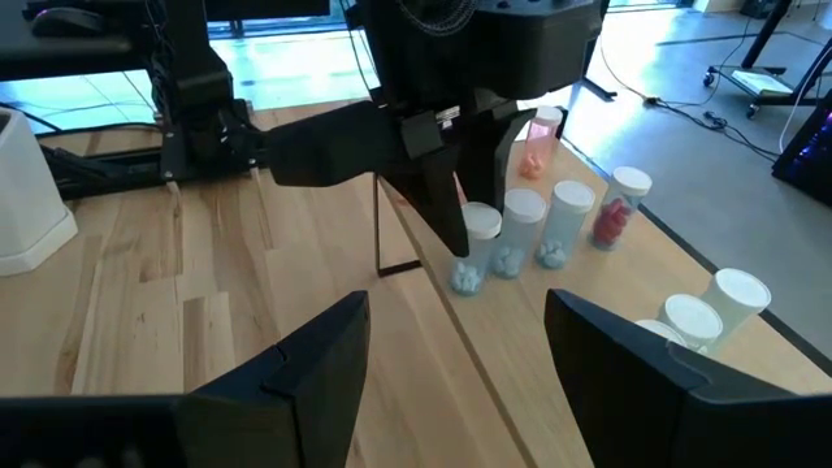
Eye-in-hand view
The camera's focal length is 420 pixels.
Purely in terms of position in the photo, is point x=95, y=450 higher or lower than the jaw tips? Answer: lower
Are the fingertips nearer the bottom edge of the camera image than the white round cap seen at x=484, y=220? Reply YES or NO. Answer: YES
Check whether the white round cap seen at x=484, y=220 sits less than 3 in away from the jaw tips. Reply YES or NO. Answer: NO
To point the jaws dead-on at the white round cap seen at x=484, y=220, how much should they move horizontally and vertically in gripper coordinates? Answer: 1.0 in to the right, 1.1 in down
